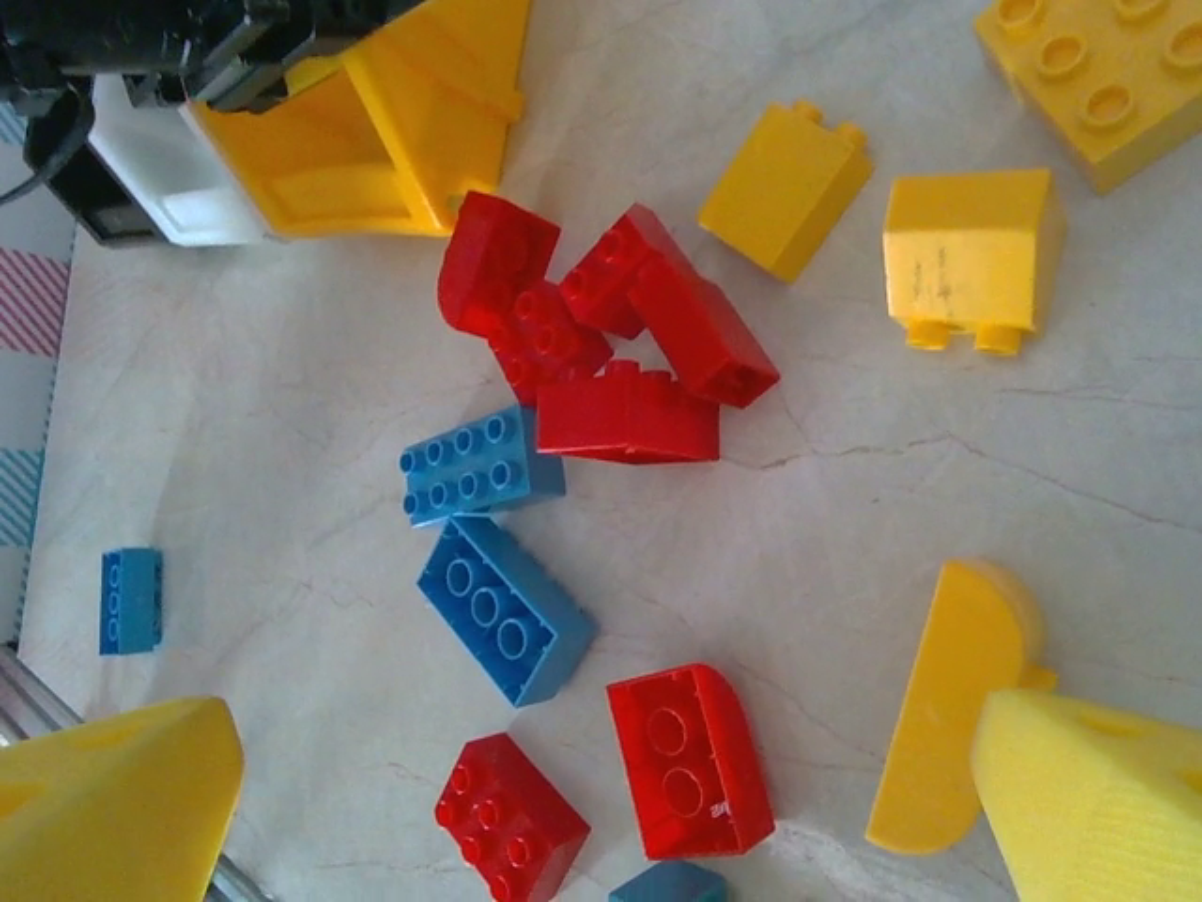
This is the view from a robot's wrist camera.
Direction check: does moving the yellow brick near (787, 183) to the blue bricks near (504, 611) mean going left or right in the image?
left

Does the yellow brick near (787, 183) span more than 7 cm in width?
no

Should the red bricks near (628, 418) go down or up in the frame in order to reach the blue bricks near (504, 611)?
down

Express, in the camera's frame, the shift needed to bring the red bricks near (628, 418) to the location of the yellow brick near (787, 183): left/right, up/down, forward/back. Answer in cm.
right by 4.4 cm, up by 6.5 cm, forward by 1.0 cm

